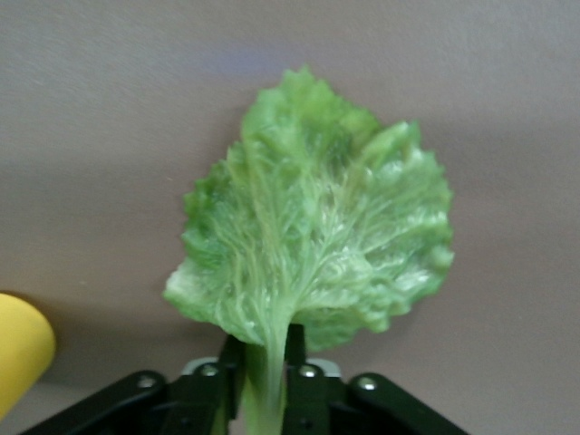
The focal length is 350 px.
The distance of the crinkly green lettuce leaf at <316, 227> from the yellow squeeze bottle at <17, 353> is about 129 mm.
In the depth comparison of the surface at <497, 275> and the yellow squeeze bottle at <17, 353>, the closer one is the yellow squeeze bottle at <17, 353>.
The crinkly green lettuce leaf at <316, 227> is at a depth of 124 mm.
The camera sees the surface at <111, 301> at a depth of 158 mm.
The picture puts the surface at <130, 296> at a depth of 158 mm.
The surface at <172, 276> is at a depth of 136 mm.
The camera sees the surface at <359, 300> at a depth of 128 mm.
